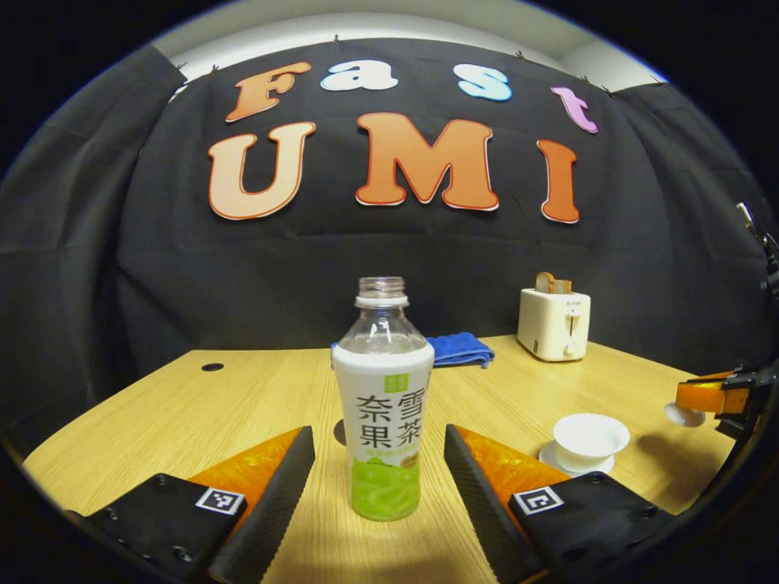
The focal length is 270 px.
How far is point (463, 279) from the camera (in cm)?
68.1
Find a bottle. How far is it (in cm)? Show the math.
Pixel: (383, 354)
Endpoints: (341, 399), (425, 399)
Size in the image = 425 - 341 = 84 px
Real size ≈ 4.7 cm
Distance = focal length · real size / size in the image = 270 · 4.7 / 84 = 15.1 cm
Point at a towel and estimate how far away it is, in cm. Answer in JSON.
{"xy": [459, 348], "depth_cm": 57.1}
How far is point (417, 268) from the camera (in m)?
0.665
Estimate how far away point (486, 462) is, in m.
0.100
